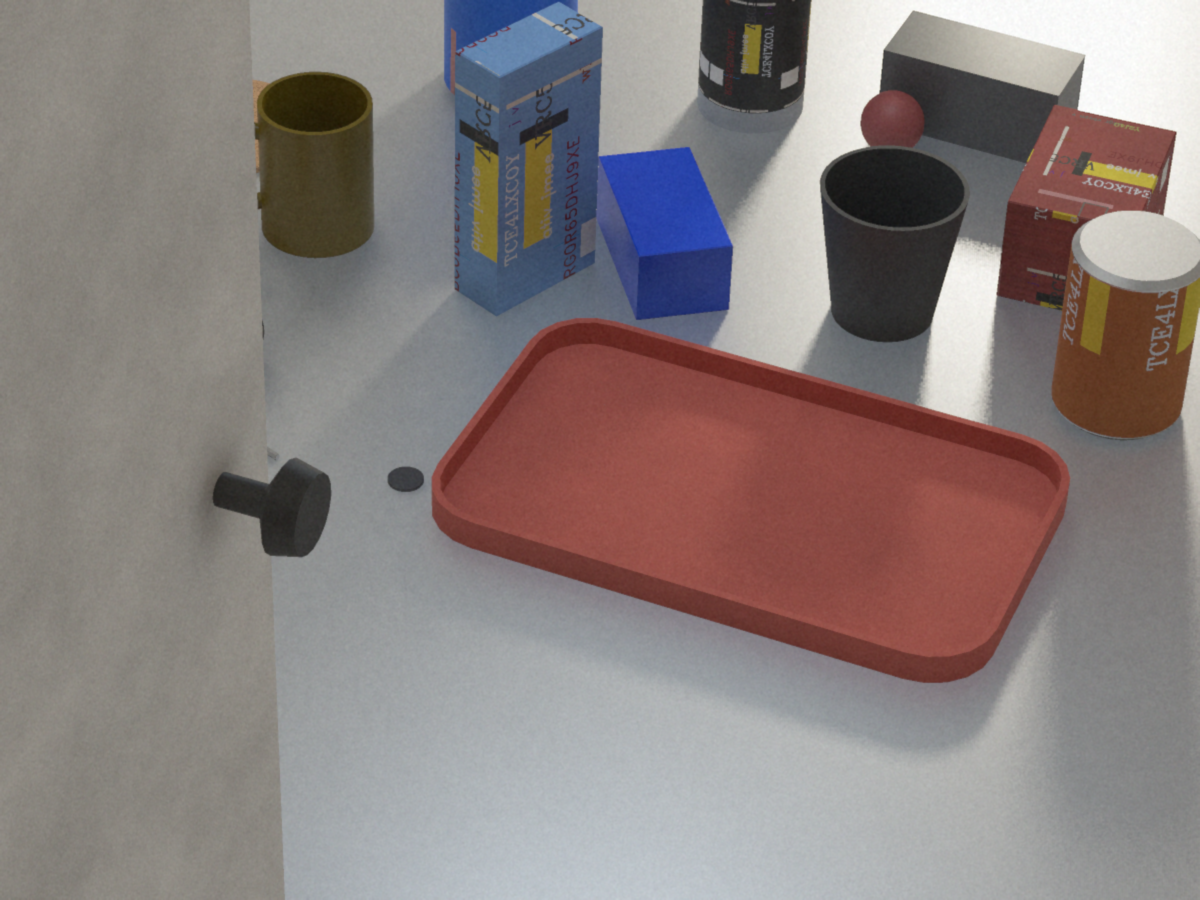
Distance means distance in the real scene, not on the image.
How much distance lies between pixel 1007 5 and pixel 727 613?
25.84 inches

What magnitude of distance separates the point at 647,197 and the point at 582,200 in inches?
1.58

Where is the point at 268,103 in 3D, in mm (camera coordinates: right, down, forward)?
(-195, -203, 2027)

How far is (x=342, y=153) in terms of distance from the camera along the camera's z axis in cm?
200.0

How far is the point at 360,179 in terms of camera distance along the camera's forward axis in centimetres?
202.2

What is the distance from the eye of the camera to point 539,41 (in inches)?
75.84

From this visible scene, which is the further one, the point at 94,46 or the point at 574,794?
the point at 574,794

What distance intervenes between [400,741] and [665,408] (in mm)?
303

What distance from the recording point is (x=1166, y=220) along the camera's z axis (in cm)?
190.4

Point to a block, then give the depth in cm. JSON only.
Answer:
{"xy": [664, 233], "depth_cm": 199.0}

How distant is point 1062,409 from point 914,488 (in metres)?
0.110

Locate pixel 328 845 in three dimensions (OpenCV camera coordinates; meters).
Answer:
(-0.131, 0.191, 1.664)

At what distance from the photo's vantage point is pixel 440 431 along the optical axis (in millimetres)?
1916

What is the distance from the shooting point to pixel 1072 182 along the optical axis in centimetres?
200.5

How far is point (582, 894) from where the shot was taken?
1644mm

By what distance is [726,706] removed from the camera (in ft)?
5.737

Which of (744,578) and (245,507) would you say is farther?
(744,578)

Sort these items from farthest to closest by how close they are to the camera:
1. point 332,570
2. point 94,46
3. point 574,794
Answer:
point 332,570 → point 574,794 → point 94,46
